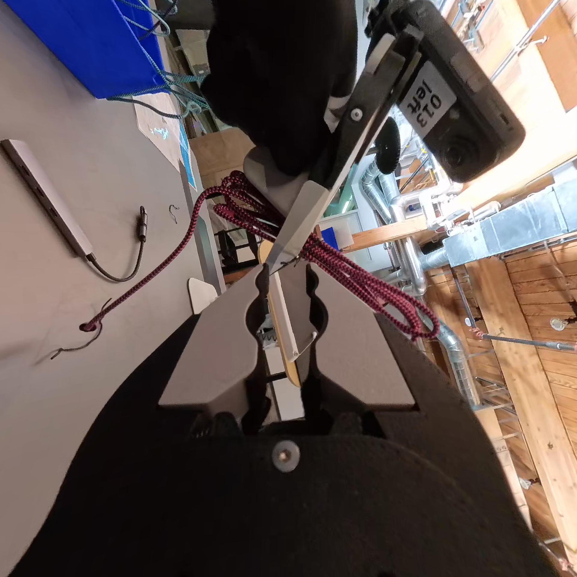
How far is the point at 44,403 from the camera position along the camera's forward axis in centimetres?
18.3

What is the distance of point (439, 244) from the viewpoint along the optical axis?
11.270 ft

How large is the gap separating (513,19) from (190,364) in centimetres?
337.0

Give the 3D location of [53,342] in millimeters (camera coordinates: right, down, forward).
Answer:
(-196, 45, 201)

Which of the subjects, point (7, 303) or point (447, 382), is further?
point (7, 303)

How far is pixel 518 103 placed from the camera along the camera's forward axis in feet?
7.348

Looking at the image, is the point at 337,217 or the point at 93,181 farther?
the point at 337,217

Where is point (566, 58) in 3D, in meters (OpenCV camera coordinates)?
(2.088, -1.731, 1.822)

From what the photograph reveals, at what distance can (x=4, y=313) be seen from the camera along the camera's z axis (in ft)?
0.568

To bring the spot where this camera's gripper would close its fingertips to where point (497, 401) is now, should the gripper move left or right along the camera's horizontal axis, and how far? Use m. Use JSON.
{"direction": "right", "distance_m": 2.876}

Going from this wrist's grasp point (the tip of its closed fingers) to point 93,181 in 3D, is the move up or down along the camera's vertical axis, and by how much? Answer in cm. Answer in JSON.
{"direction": "up", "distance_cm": 11.7}

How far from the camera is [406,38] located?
0.428 ft

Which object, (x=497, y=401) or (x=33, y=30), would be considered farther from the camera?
(x=497, y=401)

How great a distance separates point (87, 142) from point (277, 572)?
437mm

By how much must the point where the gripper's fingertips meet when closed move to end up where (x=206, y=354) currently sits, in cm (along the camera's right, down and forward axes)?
(-2.6, 3.6, -7.6)

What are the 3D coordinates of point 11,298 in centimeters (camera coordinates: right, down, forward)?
(-20.6, 0.7, 18.0)

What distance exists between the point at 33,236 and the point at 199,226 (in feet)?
1.578

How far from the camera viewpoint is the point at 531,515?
10.825 ft

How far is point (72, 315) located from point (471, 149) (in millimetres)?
346

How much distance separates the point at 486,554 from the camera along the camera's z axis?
38mm

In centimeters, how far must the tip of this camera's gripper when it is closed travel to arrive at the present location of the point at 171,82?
38.1

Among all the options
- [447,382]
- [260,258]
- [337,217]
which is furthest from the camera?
[337,217]

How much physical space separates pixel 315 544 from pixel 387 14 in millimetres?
243

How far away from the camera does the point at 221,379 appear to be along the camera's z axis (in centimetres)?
6.9

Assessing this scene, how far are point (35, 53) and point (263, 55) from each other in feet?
1.021

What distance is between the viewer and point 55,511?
46 millimetres

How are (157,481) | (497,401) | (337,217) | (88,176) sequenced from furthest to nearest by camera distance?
(337,217), (497,401), (88,176), (157,481)
